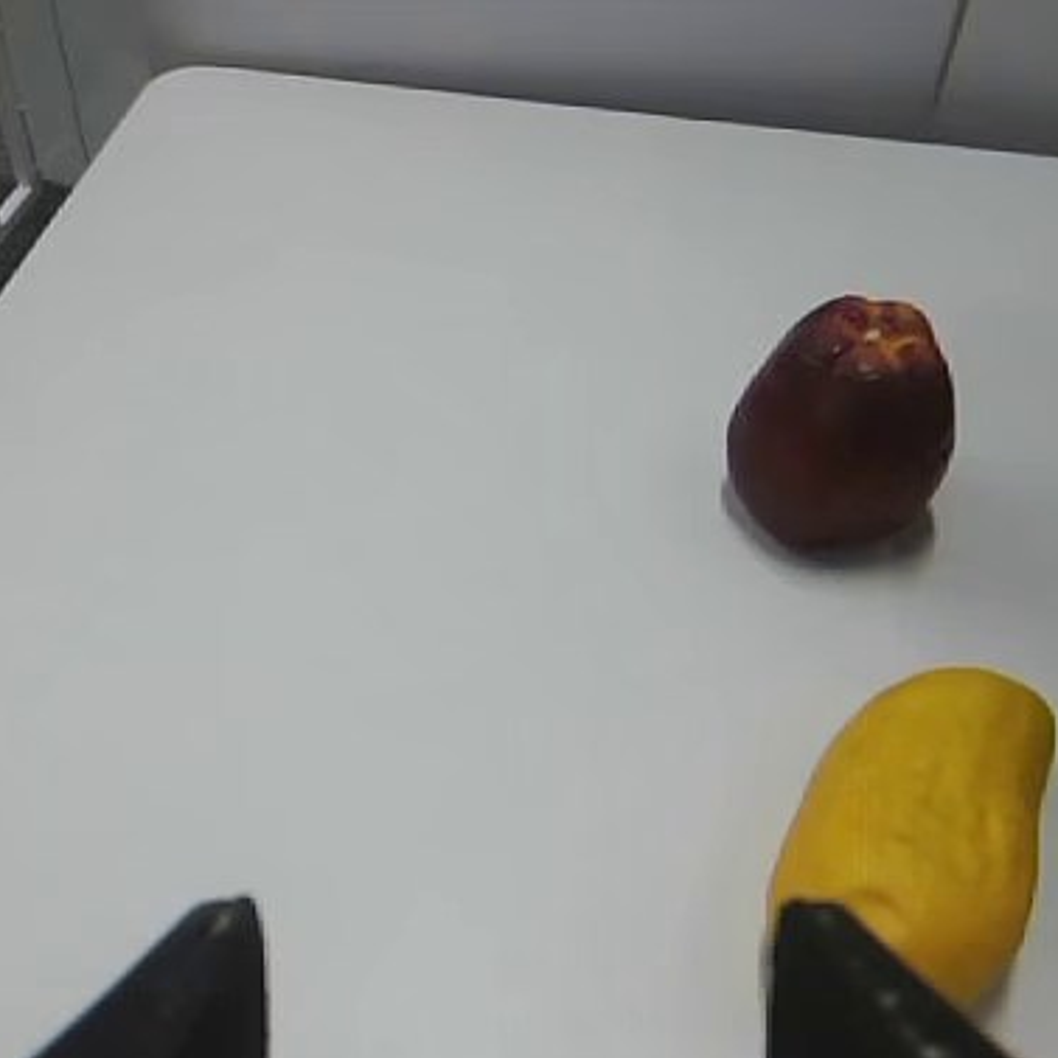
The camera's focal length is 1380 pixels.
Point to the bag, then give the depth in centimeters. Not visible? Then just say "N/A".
N/A
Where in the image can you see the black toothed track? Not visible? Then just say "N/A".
N/A
Is there a dark red apple in view?
yes
